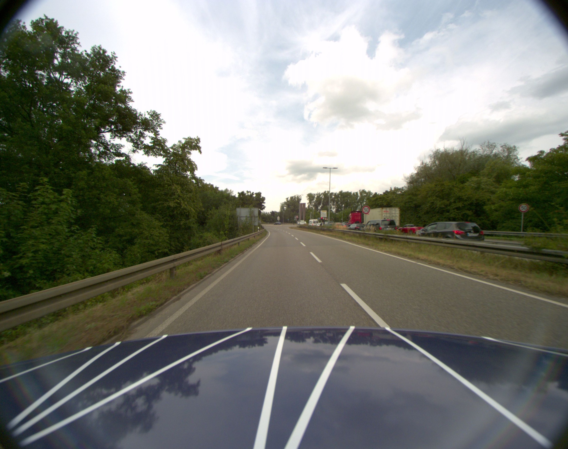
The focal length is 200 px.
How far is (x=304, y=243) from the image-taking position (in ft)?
54.1

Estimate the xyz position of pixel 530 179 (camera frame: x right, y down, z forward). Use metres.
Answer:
(24.04, -4.59, 19.55)

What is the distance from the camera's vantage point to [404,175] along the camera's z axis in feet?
177

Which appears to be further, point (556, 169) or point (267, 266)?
point (556, 169)

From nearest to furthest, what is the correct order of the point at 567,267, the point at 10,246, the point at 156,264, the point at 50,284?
the point at 567,267, the point at 10,246, the point at 50,284, the point at 156,264

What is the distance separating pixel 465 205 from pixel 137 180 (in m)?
40.2

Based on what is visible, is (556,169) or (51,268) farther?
(556,169)

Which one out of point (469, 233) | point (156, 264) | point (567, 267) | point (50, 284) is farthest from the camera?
point (156, 264)

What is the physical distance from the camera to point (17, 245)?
6.45 m

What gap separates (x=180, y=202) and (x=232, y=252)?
14455 millimetres

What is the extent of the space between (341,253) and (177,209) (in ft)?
52.9

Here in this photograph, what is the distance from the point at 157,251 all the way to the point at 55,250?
12148mm

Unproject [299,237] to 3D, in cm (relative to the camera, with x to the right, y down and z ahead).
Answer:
(169, 125, 2395)

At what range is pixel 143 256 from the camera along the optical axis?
15693mm

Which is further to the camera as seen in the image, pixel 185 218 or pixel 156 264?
pixel 185 218

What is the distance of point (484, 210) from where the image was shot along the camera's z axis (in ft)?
89.6

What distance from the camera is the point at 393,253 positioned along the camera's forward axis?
9581mm

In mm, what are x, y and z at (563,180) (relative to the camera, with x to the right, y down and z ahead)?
(25929, -4341, 18575)

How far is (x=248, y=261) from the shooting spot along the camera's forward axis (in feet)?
31.1

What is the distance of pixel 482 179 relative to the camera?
1287 inches

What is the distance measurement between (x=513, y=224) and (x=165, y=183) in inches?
1425

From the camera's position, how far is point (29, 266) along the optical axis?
5859 millimetres

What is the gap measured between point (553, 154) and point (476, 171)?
25.7m
